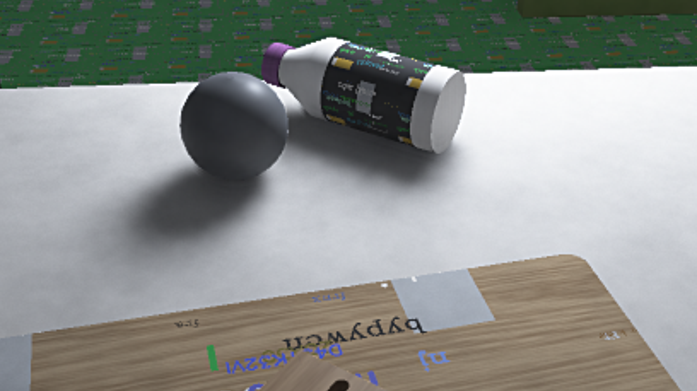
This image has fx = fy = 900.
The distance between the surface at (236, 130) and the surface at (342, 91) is 0.096m.
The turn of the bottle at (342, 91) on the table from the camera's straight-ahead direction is 61°.
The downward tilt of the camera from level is 34°.
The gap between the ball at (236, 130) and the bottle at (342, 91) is 0.036m.
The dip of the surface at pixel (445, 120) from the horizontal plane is 90°.
